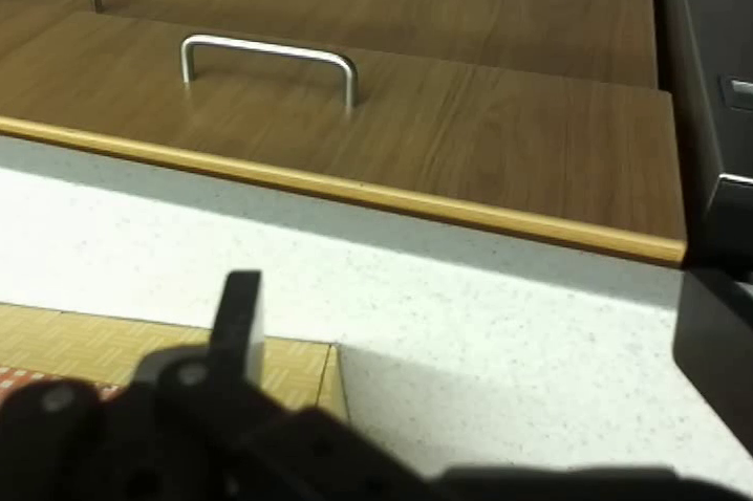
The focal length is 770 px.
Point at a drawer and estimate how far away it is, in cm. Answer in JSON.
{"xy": [482, 146], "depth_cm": 41.1}
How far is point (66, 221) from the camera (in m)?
0.40
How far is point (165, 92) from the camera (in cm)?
46.5
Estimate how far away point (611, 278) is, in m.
0.32
